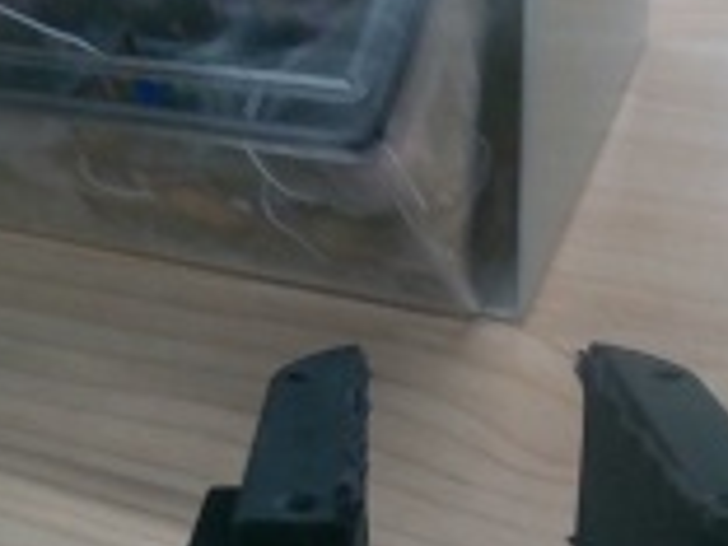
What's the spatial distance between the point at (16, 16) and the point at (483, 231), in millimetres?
around 100 millimetres
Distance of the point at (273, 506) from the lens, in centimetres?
around 7.5 centimetres
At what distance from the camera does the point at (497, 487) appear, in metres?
around 0.196 metres
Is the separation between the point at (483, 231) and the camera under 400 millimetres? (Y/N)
Y
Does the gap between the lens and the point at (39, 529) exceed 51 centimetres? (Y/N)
N
